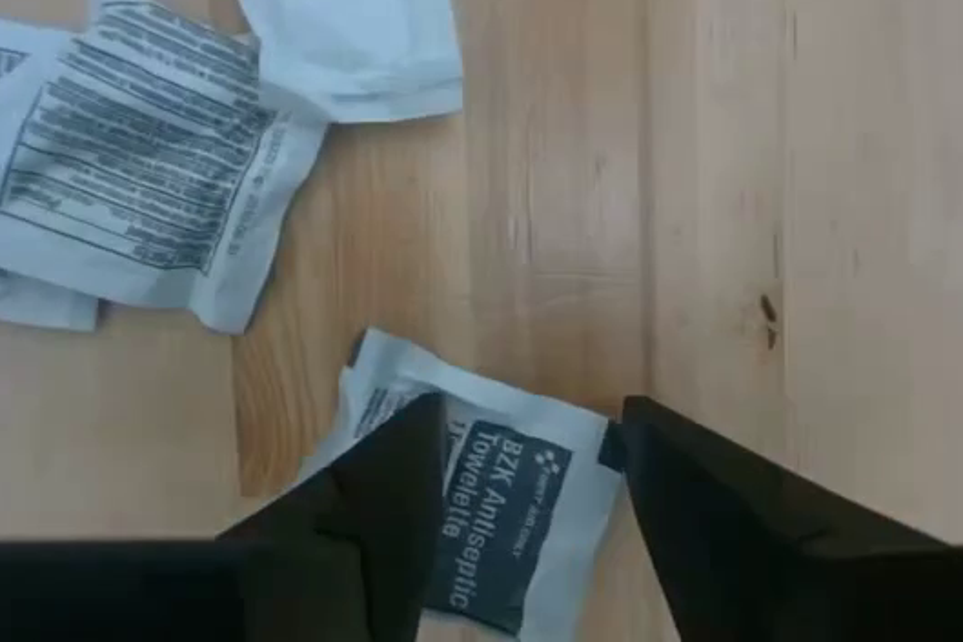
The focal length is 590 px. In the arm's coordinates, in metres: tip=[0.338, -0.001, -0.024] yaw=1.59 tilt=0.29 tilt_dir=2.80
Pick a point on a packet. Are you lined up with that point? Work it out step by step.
Packet: pixel (486, 506)
Spot straight below the gripper: (534, 416)
Gap right in the picture ≈ -0.010 m
Gap up in the picture ≈ -0.012 m
Picture right, in the arm's axes = (cos(yaw), sin(yaw)) = (cos(1.59), sin(1.59)) = (-0.019, 1.000)
Picture up, in the arm's axes = (-sin(yaw), cos(yaw)) = (-1.000, -0.019)
Move = gap right · picture right + gap up · picture up = -0.010 · (-0.019, 1.000) + (-0.012) · (-1.000, -0.019) = (0.012, -0.010) m
Goal = tip + move = (0.338, -0.001) + (0.012, -0.010) = (0.350, -0.011) m
Length of the move = √(0.012² + (-0.010)²) = 0.016 m
Lined up (within 0.02 m)? 0.016 < 0.02, so yes
